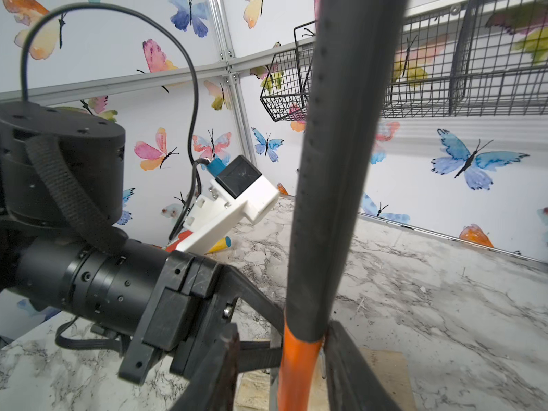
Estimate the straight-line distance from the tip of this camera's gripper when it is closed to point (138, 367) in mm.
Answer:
82

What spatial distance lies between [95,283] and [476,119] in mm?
579

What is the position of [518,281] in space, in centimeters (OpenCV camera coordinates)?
(40.8, 11.8, 37.9)

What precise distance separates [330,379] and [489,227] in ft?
1.87

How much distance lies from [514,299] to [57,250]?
56.2 centimetres

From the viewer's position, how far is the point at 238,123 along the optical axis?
0.80 meters

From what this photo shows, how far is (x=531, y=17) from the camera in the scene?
31.9 centimetres

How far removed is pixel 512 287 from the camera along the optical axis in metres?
0.37

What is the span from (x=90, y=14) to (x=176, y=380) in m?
0.69

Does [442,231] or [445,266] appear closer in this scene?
[445,266]

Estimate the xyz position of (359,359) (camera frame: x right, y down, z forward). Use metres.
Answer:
(0.028, 0.046, 0.074)

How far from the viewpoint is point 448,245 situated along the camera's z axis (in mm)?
471

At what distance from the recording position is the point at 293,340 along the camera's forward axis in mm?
84

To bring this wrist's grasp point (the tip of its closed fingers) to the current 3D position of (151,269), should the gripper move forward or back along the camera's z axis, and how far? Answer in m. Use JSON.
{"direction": "forward", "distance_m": 0.053}

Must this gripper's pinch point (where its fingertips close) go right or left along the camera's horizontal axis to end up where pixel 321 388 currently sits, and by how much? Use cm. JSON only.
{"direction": "right", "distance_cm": 5.3}

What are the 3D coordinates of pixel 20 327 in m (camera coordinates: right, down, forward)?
(-0.550, 0.246, 0.507)

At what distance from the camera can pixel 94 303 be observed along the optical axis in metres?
0.14

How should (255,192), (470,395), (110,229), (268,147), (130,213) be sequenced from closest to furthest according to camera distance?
(110,229) → (255,192) → (470,395) → (130,213) → (268,147)

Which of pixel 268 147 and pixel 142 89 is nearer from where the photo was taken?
pixel 142 89

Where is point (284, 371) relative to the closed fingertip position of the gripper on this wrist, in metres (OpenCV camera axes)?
(0.003, 0.014, 0.000)

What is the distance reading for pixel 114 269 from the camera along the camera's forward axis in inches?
5.62

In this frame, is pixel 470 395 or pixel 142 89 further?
pixel 142 89

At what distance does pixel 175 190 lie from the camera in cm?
70.8

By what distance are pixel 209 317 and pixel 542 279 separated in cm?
53.7

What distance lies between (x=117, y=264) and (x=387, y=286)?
0.42 m

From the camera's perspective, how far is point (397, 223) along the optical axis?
584mm

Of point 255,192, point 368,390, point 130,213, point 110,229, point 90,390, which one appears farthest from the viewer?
point 130,213
